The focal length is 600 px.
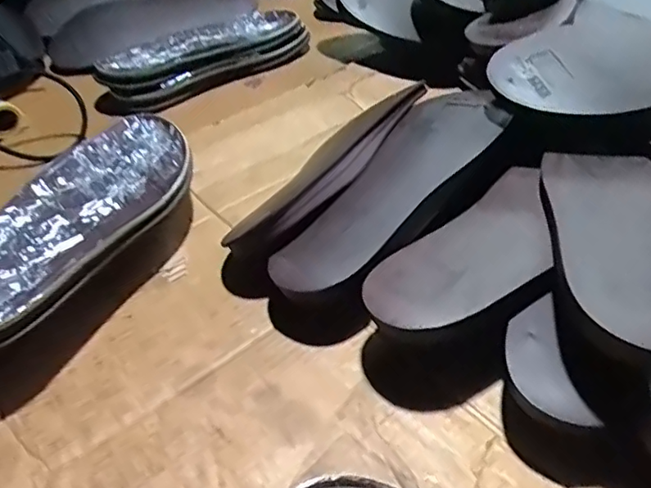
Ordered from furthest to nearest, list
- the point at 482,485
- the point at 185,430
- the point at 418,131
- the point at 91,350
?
the point at 418,131, the point at 91,350, the point at 185,430, the point at 482,485

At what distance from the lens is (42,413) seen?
1.302 ft

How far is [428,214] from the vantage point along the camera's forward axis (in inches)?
18.25

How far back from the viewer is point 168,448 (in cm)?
37.5

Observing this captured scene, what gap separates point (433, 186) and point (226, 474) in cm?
25.7

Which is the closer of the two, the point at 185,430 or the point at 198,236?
the point at 185,430

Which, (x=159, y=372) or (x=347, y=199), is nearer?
(x=159, y=372)

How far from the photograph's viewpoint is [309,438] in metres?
0.37

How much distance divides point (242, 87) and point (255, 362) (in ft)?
1.34

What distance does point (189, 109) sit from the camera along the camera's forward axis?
0.69 m

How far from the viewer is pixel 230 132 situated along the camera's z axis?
0.64m

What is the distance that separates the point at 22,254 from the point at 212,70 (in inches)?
14.34

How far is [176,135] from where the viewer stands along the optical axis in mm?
545

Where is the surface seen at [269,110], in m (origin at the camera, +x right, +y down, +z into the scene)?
(-0.062, -0.148, 0.672)

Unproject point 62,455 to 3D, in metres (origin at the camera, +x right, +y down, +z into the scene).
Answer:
(-0.161, 0.129, 0.370)

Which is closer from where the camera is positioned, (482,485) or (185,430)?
(482,485)

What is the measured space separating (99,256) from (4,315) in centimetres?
7.5

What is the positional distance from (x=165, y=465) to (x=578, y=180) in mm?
347

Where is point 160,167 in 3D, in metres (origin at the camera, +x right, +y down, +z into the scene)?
(-0.144, -0.067, 0.526)

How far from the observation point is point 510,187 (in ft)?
1.58

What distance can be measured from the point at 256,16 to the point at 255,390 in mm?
575

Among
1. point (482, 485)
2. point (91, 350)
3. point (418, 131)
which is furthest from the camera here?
point (418, 131)

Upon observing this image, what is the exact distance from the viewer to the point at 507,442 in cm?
37.3
